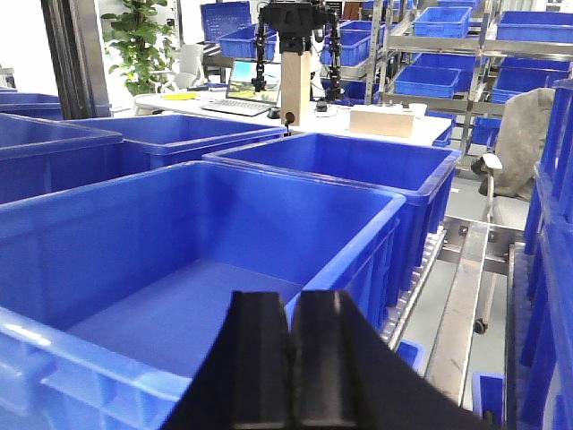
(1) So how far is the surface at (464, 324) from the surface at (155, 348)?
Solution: Roughly 369 millimetres.
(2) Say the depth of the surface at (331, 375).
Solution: Roughly 85 millimetres.
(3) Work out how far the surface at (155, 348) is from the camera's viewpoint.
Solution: It's roughly 473 millimetres from the lens.
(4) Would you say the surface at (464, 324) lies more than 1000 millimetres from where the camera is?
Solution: no
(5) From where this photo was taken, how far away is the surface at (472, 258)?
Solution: It's roughly 780 millimetres from the lens.
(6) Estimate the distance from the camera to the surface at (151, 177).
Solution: Estimated at 556 millimetres.
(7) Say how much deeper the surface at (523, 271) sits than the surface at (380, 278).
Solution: Just about 274 millimetres.
